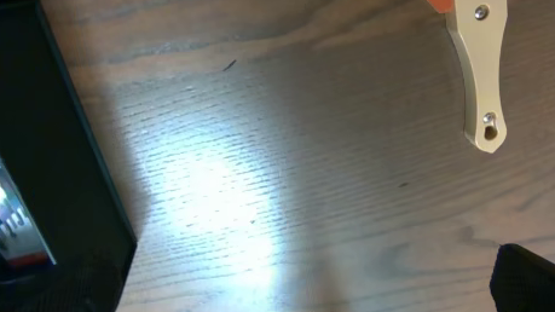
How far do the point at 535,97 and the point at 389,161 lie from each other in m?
0.119

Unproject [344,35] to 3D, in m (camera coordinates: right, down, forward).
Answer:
(0.043, -0.078, 0.247)

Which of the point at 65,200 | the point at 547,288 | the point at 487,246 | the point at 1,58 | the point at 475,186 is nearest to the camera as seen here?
the point at 547,288

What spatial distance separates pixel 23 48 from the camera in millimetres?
207

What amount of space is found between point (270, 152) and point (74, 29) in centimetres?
14.4

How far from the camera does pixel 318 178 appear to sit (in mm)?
296

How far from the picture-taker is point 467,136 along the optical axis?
28.5cm

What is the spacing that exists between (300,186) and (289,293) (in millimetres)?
108

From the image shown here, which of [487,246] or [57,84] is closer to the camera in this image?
[57,84]

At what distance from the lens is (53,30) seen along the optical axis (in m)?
0.233

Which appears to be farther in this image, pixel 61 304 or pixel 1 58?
pixel 1 58

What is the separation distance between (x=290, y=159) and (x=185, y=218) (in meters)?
0.092

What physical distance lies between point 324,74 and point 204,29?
3.21 inches

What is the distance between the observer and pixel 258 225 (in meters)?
0.311

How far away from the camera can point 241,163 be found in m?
0.285

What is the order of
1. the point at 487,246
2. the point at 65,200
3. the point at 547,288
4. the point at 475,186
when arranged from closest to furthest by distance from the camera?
the point at 547,288, the point at 65,200, the point at 475,186, the point at 487,246

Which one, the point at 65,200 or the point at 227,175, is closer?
the point at 65,200

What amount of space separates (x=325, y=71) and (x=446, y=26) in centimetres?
8.5

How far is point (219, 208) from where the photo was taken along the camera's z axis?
0.988 feet

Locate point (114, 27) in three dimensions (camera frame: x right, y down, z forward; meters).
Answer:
(-0.097, -0.077, 0.235)

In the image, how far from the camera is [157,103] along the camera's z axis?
0.850 ft

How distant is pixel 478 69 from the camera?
0.816 feet

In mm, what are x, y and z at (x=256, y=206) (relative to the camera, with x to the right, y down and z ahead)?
(-15, 38, 303)
